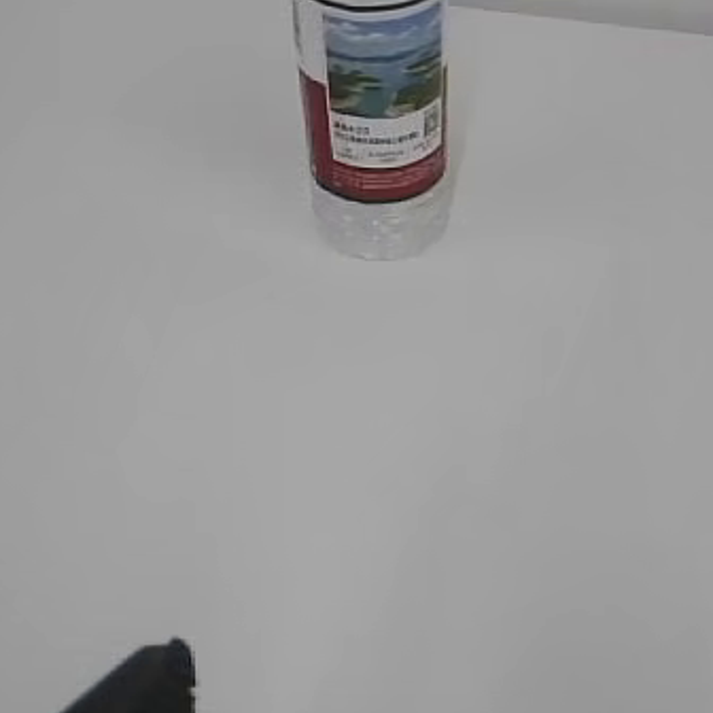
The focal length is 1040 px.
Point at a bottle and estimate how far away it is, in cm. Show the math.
Pixel: (370, 43)
Endpoints: (306, 124), (444, 122)
Size in pixels = sqrt((444 - 306)^2 + (124 - 122)^2) = 138 px
Physical size: about 5.9 cm
Depth = focal length * physical size / size in pixels = 1040 * 5.9 / 138 = 44.5 cm
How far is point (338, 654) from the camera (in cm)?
36.4
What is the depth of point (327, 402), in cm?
43.4
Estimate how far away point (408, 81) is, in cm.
42.5
